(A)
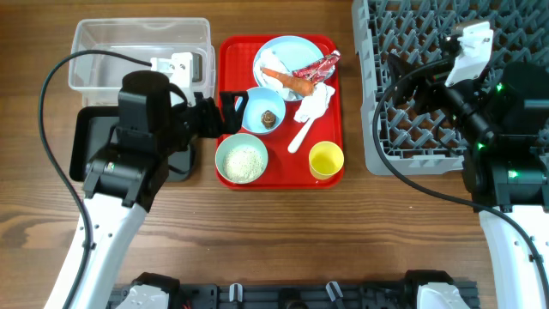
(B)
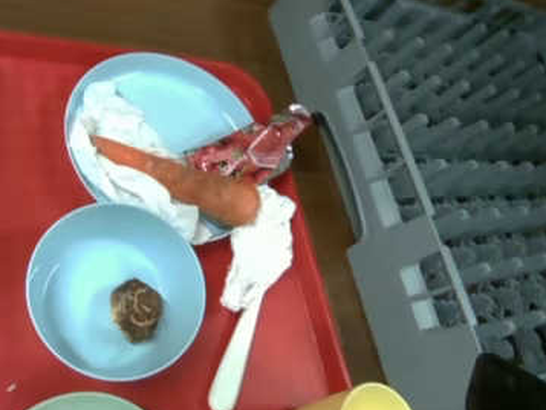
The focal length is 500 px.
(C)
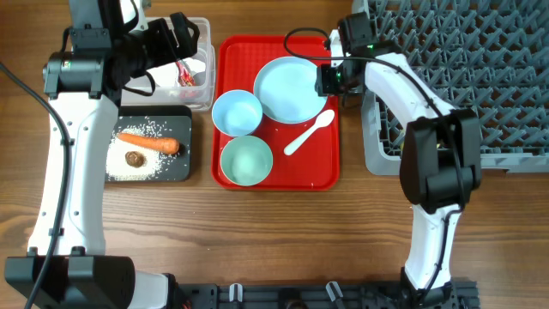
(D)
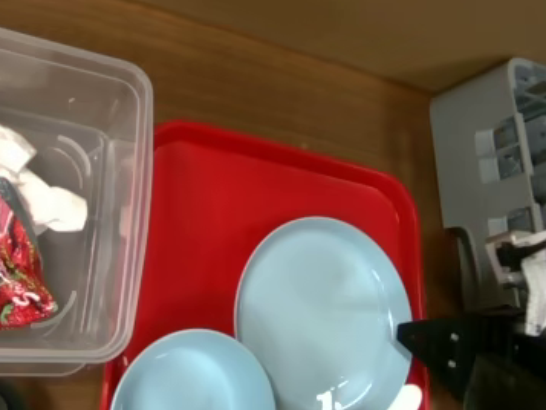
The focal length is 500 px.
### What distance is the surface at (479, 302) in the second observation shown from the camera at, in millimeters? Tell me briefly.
540 millimeters from the camera.

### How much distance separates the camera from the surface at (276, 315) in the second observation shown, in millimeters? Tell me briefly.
Roughly 425 millimeters.

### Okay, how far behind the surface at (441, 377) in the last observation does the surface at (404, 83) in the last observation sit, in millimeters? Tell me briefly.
Approximately 200 millimeters.

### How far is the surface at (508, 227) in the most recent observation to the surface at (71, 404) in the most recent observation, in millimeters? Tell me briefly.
About 424 millimeters.

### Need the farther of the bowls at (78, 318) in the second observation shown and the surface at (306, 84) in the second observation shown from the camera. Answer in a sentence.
The surface at (306, 84) in the second observation shown is farther.

